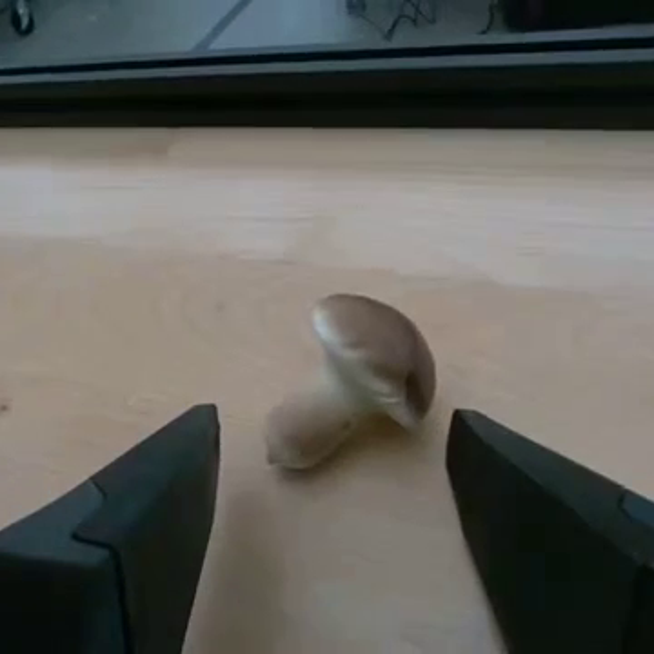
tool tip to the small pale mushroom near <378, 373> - 1.3 centimetres
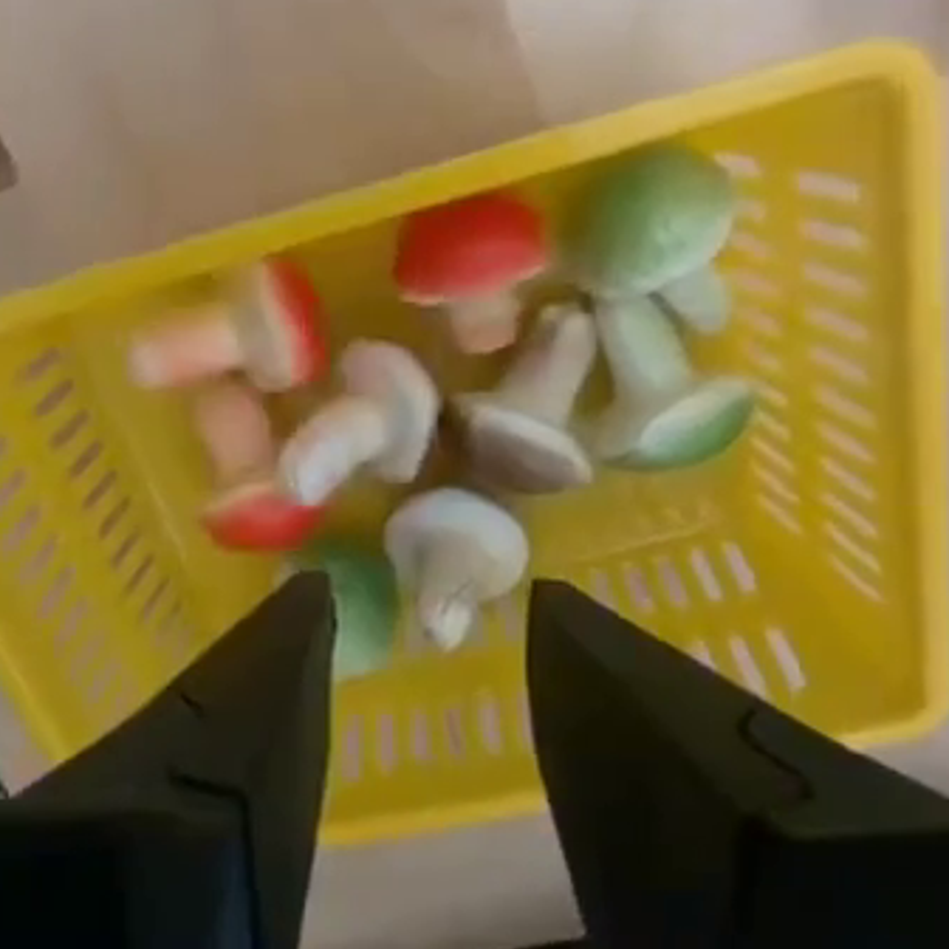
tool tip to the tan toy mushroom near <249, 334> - 7.1 centimetres
